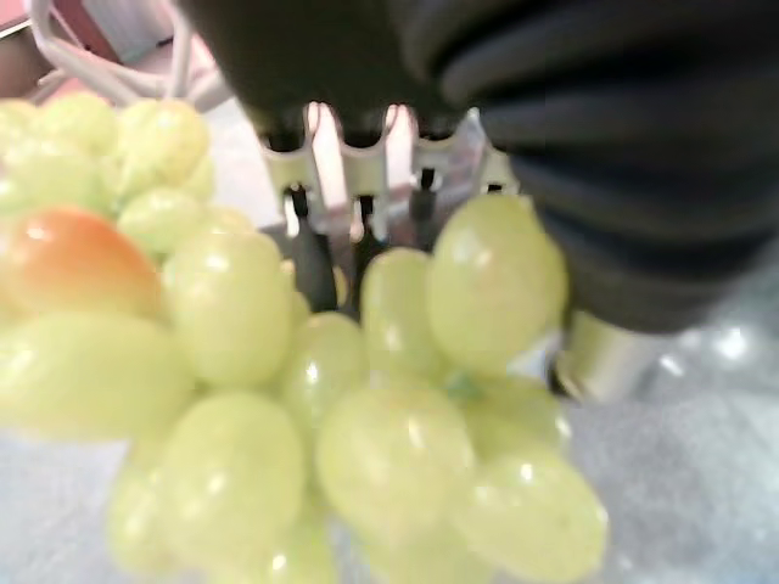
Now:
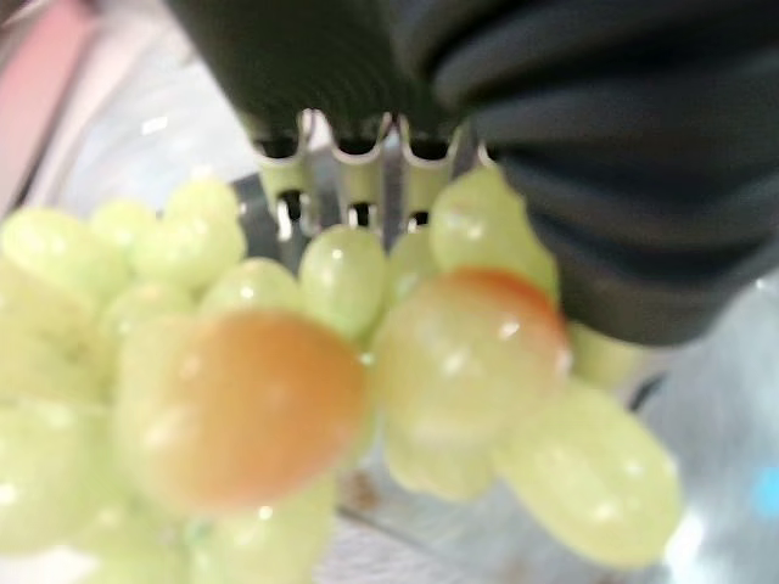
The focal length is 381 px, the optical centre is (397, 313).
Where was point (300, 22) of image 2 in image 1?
on the gripper
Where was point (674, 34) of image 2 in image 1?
on the gripper
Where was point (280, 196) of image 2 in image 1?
on the gripper
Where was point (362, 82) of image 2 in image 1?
on the gripper
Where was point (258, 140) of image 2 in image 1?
on the gripper
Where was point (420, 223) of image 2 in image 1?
on the gripper
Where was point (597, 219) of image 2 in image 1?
on the gripper
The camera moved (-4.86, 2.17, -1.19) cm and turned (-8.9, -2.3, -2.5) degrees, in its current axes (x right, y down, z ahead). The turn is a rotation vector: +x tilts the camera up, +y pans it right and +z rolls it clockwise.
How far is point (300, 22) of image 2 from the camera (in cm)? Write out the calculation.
Match in image 1: it moves with the camera, so can't triangulate
Estimated depth ≈ 5.9 cm
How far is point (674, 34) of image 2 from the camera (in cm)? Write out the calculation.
Match in image 1: it moves with the camera, so can't triangulate
Estimated depth ≈ 3.7 cm
